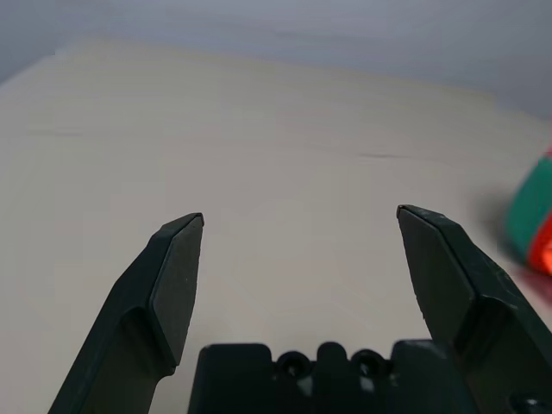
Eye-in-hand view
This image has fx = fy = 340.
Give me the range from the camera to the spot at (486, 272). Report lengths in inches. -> About 3.0 inches.
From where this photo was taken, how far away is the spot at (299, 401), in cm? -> About 5.6 centimetres.
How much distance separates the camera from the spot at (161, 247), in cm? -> Somewhere near 9.3 centimetres.
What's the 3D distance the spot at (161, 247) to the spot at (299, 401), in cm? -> 5.6 centimetres
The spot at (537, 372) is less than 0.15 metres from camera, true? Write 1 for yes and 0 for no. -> 1
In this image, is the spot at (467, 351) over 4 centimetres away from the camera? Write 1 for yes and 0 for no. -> 1
